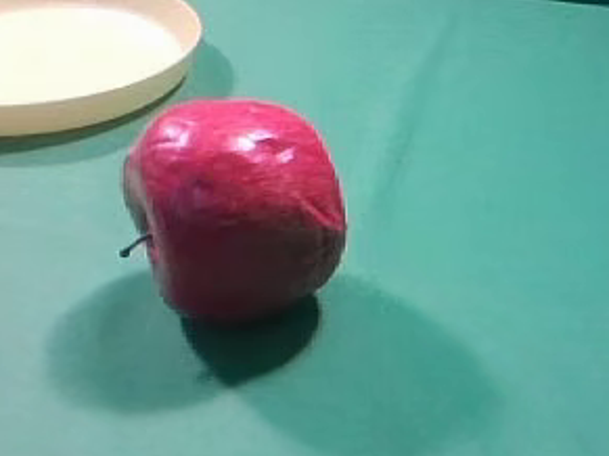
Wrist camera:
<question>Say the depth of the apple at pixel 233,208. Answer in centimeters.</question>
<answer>33.7 centimeters</answer>
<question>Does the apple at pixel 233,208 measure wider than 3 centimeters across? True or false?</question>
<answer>True</answer>
